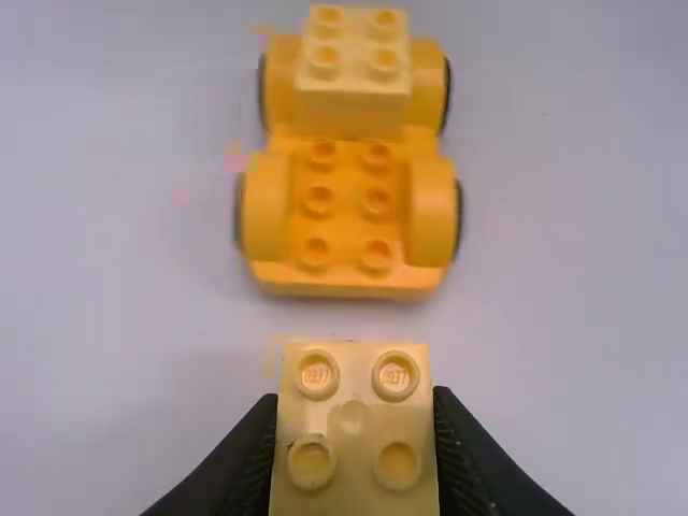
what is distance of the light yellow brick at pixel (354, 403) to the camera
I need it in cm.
8.6 centimeters
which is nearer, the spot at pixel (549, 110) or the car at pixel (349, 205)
the car at pixel (349, 205)
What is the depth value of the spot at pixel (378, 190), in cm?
11.7 centimeters
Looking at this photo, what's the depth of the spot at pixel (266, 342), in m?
0.122 meters
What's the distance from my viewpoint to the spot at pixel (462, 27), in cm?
18.0 centimeters
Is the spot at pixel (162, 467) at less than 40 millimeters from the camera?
no
